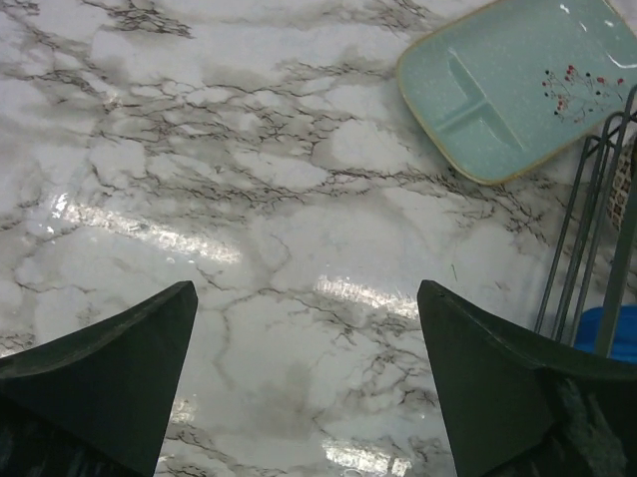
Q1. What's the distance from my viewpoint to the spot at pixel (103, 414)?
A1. ~8.7 cm

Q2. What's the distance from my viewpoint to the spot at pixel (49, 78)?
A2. ~30.7 cm

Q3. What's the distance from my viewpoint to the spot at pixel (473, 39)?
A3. ~33.5 cm

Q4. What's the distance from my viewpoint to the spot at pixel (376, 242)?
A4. ~30.6 cm

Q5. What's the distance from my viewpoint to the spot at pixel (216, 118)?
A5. ~31.4 cm

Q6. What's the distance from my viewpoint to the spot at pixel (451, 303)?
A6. ~11.6 cm

